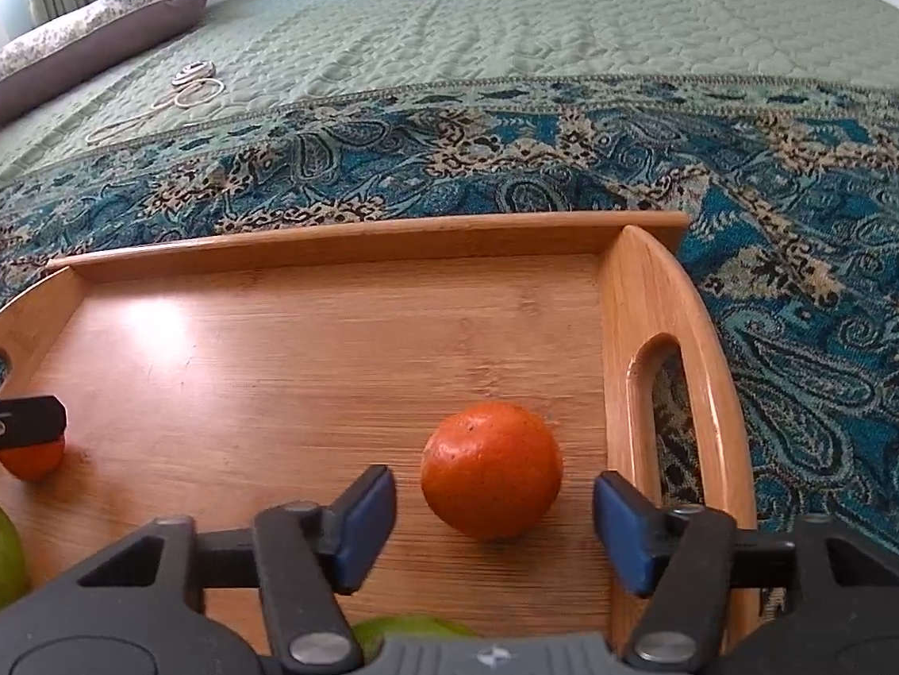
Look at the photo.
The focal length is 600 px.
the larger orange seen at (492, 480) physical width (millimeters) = 35
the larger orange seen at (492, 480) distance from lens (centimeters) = 13.5
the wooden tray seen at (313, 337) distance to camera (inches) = 9.6
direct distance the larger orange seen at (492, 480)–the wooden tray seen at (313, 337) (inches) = 5.4
